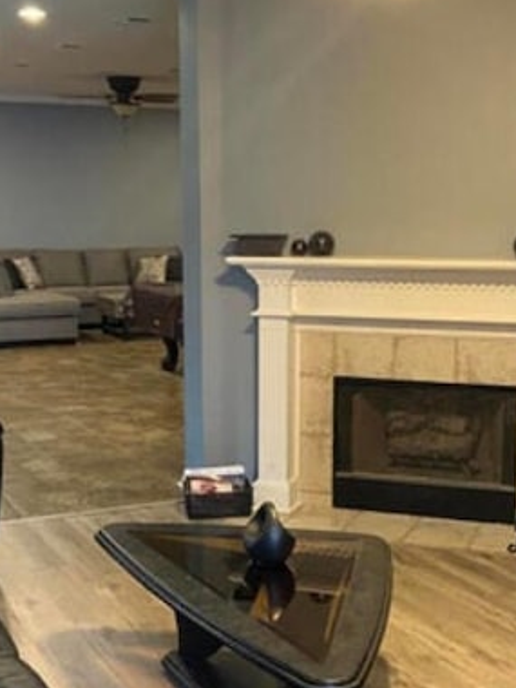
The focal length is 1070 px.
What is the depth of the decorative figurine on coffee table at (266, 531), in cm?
295.1
